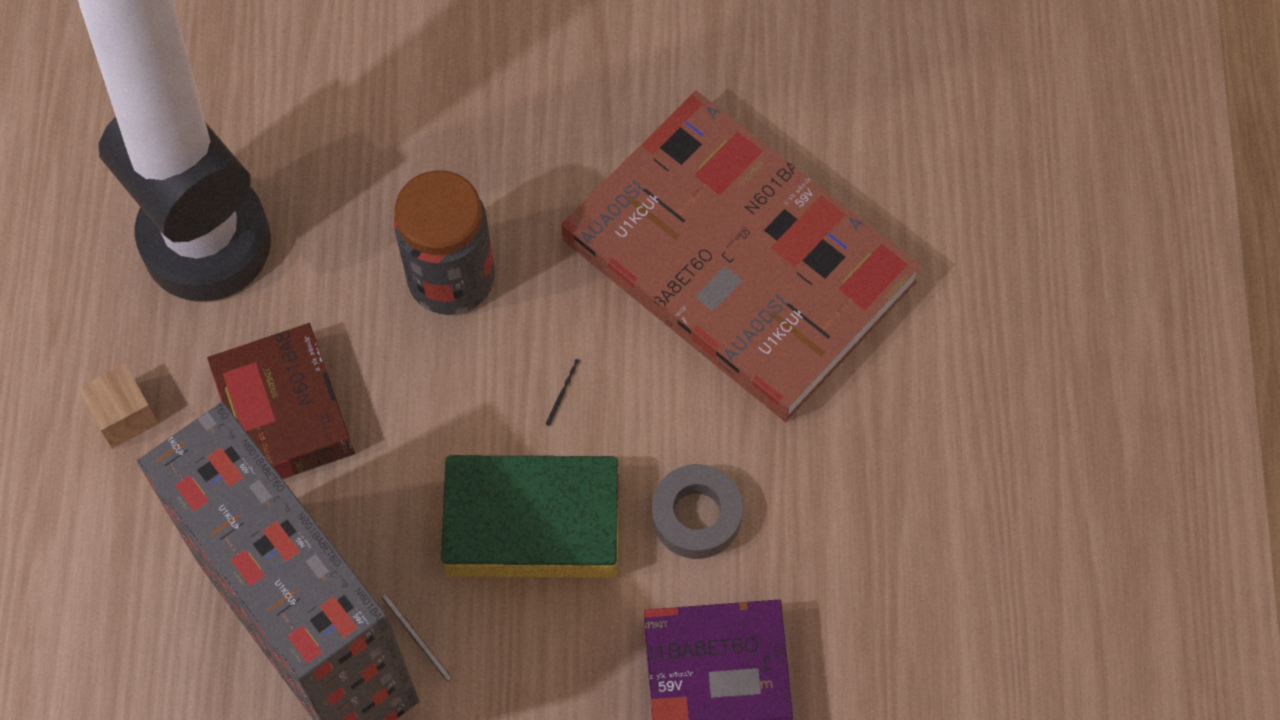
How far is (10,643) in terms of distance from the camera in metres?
1.54

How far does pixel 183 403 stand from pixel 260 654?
18.9 cm

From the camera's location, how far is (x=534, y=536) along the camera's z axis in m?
1.53

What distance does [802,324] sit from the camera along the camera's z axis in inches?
62.81

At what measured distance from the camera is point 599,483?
1.55 metres

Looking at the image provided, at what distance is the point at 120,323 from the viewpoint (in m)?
1.63

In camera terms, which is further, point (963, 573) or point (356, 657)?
point (963, 573)

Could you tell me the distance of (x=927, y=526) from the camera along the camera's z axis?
156.8cm

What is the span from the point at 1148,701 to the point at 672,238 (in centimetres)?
44.5

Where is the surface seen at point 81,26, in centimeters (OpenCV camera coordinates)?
(-41.1, -24.5, 172.1)

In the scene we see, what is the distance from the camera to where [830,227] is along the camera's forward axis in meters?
1.62

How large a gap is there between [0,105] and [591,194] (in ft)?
1.44

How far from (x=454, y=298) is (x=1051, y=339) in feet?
1.35

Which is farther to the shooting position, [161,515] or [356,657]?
[161,515]

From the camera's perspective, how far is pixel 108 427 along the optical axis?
1.56 metres

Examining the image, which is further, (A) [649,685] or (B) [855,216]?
(B) [855,216]

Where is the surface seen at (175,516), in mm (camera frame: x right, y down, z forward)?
(-275, 93, 1388)
